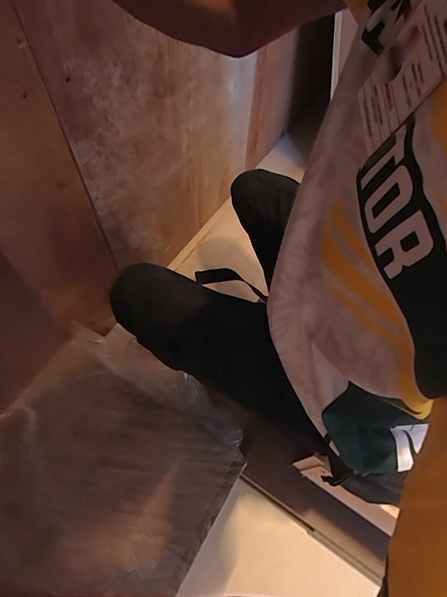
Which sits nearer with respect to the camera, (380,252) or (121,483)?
(380,252)

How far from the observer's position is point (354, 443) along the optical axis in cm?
39.0

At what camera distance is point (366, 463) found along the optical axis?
15.36 inches

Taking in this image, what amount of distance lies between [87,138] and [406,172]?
52.4 cm

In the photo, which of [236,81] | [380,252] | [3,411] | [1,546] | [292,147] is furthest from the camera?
[292,147]

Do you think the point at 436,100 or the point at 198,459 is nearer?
the point at 436,100

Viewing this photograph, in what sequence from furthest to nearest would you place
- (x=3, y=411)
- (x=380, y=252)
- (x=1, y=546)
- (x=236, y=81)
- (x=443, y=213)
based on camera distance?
(x=236, y=81)
(x=3, y=411)
(x=1, y=546)
(x=380, y=252)
(x=443, y=213)

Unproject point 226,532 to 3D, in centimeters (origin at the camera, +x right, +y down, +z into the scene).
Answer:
(0.6, 46.5, 75.5)

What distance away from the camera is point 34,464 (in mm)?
624

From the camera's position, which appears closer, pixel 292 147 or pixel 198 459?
pixel 198 459

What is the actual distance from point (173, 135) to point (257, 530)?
33.15 inches

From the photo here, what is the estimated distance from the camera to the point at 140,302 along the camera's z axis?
544 millimetres

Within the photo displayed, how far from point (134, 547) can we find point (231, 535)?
246 mm

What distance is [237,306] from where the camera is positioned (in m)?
0.55

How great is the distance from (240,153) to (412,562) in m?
1.08

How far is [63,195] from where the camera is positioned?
57.3 cm

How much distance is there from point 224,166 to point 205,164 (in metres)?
0.12

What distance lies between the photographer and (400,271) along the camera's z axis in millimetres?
192

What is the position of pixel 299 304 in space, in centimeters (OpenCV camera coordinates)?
(9.1, 0.5, 42.1)

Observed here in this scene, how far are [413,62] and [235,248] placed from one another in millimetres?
924

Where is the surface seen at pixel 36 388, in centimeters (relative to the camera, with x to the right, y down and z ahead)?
(-35.1, 16.4, 68.4)

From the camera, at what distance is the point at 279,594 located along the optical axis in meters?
0.70

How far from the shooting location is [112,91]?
0.54 m
